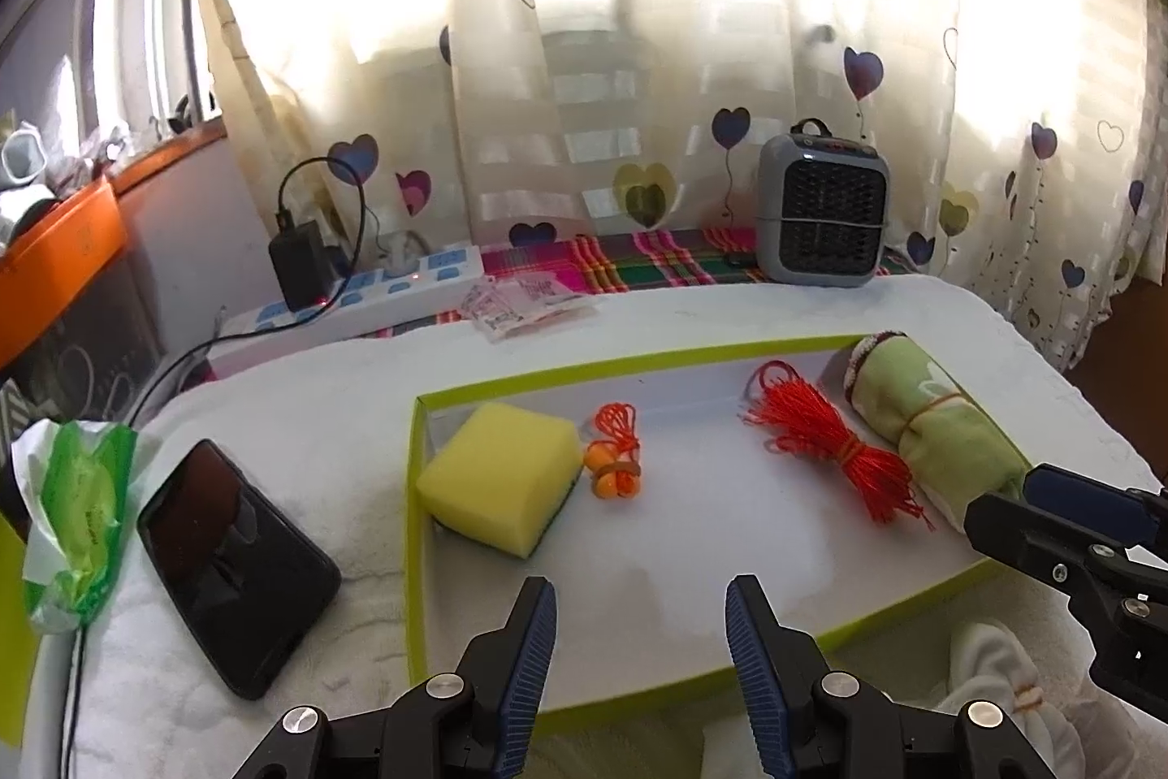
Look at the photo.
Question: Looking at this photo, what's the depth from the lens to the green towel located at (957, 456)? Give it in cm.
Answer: 19.1 cm

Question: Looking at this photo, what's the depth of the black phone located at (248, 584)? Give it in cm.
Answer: 16.5 cm

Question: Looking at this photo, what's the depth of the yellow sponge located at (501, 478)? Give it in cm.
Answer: 18.4 cm

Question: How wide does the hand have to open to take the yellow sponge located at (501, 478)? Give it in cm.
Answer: 5.3 cm

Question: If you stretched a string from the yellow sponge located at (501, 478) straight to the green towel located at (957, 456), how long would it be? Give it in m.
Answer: 0.194 m

